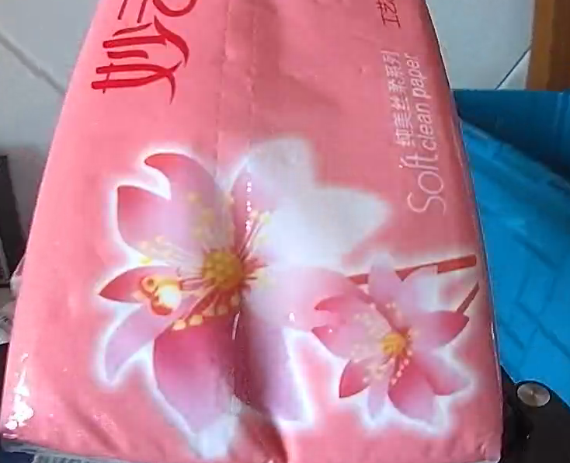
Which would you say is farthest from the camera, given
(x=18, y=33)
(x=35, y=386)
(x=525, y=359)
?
(x=18, y=33)

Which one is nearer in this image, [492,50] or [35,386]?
[35,386]

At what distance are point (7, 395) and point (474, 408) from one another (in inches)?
2.92

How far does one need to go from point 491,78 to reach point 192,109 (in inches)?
37.90

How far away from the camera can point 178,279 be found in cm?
7.2

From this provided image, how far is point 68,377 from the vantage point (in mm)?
65

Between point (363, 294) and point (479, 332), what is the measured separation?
0.021 meters

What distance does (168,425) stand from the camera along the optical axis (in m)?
0.064

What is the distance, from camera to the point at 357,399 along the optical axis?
0.225 ft

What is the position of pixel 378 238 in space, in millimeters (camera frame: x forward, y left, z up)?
(78, -15, -1)

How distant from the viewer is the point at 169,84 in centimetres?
8.5

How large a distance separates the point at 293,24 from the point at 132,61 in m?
0.034

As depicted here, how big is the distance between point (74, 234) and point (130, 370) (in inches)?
0.96

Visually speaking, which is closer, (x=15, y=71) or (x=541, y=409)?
(x=541, y=409)

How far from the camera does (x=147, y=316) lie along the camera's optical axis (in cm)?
6.9

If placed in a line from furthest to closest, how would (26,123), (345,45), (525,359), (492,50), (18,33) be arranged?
(492,50) → (26,123) → (18,33) → (525,359) → (345,45)

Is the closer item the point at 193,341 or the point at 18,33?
the point at 193,341

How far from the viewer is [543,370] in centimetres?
29.9

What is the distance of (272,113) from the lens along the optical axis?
84mm

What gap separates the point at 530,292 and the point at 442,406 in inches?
11.44

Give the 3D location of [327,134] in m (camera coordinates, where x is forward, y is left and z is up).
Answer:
(0.084, -0.008, 0.017)

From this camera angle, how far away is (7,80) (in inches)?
23.85

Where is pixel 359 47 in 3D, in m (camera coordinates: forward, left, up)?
(0.092, -0.016, 0.037)
